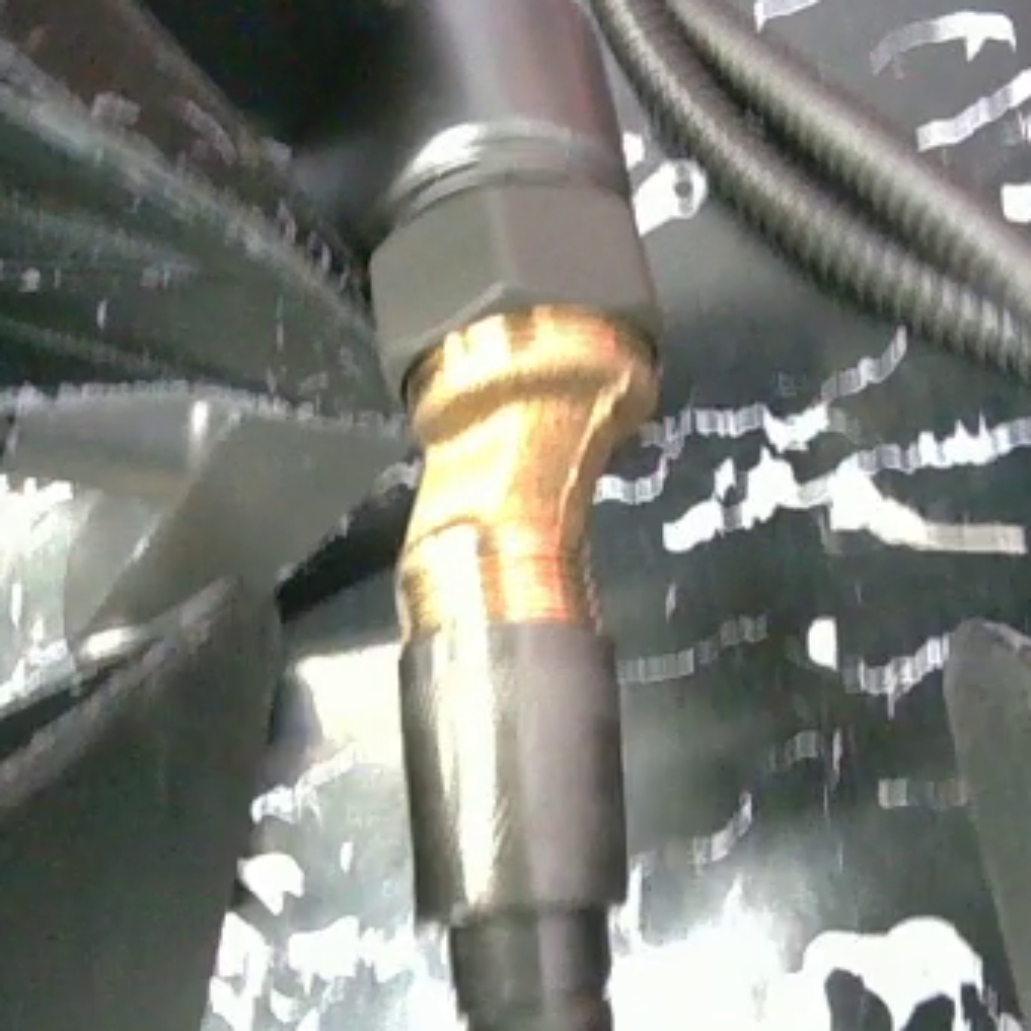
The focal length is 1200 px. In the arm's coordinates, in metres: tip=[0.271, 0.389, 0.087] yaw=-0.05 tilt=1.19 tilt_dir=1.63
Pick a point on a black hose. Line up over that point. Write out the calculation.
Black hose: pixel (530, 977)
Spot straight below the gripper: (612, 645)
Offset right in the image ≈ 0.005 m (as if seen from straight overhead; perspective puts the point's pixel left of the landing spot)
Offset up in the image ≈ -0.035 m
Image right, in the arm's axes = (cos(yaw), sin(yaw)) = (cos(-0.05), sin(-0.05)) = (0.999, -0.050)
Image up, in the arm's axes = (-sin(yaw), cos(yaw)) = (0.050, 0.999)
Move = offset right · image right + offset up · image up = 0.005 · (0.999, -0.050) + (-0.035) · (0.050, 0.999) = (0.003, -0.035) m
Target = tip + move = (0.271, 0.389) + (0.003, -0.035) = (0.274, 0.354) m
Length of the move = √(0.003² + (-0.035)²) = 0.035 m
Already lined up (within 0.02 m)? 0.035 ≥ 0.02, so no
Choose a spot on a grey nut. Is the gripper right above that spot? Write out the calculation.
Grey nut: pixel (503, 247)
Spot straight below the gripper: (612, 645)
Offset right in the image ≈ 0.004 m
Offset up in the image ≈ 0.029 m
Image right, in the arm's axes = (cos(yaw), sin(yaw)) = (cos(-0.05), sin(-0.05)) = (0.999, -0.050)
Image up, in the arm's axes = (-sin(yaw), cos(yaw)) = (0.050, 0.999)
Move = offset right · image right + offset up · image up = 0.004 · (0.999, -0.050) + 0.029 · (0.050, 0.999) = (0.005, 0.029) m
Target = tip + move = (0.271, 0.389) + (0.005, 0.029) = (0.276, 0.418) m
Length of the move = √(0.005² + 0.029²) = 0.029 m
Lined up (within 0.02 m)? 0.029 ≥ 0.02, so no
